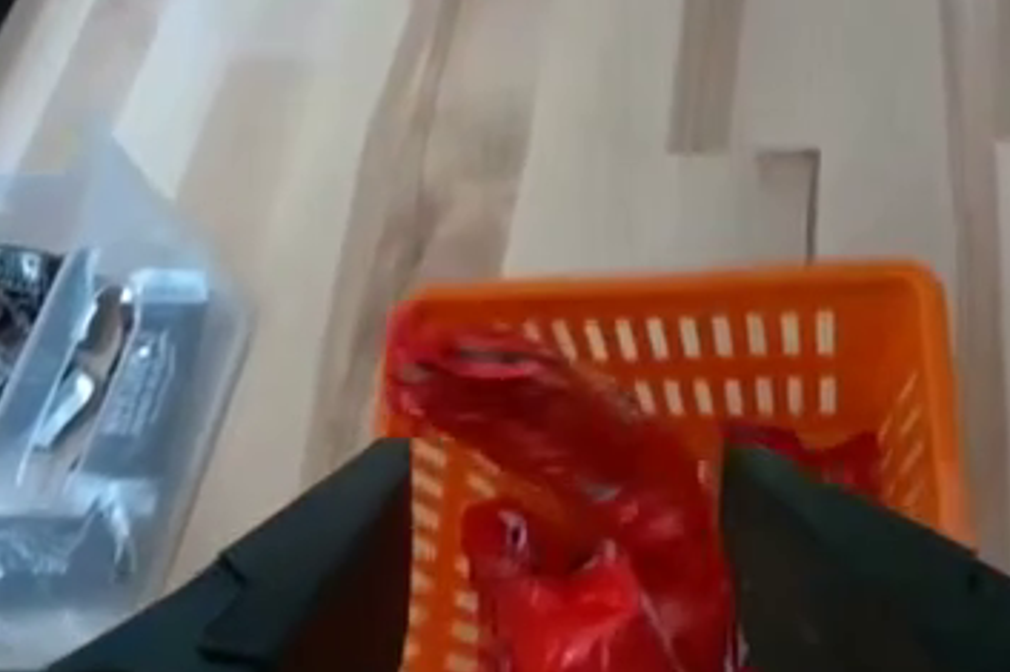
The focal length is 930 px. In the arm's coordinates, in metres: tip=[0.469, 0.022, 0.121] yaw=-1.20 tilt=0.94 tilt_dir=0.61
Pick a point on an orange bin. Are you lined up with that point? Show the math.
Orange bin: pixel (819, 327)
Going straight down, the gripper lands at: (678, 642)
Offset right in the picture ≈ 0.037 m
Offset up in the picture ≈ 0.059 m
Picture right, in the arm's axes = (cos(yaw), sin(yaw)) = (cos(-1.20), sin(-1.20)) = (0.362, -0.932)
Picture up, in the arm's axes = (-sin(yaw), cos(yaw)) = (0.932, 0.362)
Move = offset right * picture right + offset up * picture up = 0.037 * (0.362, -0.932) + 0.059 * (0.932, 0.362) = (0.068, -0.013) m
New position = tip + move = (0.469, 0.022) + (0.068, -0.013) = (0.537, 0.009) m
Length of the move = sqrt(0.068^2 + (-0.013)^2) = 0.069 m
Lined up (within 0.02 m)? 0.069 >= 0.02, so no
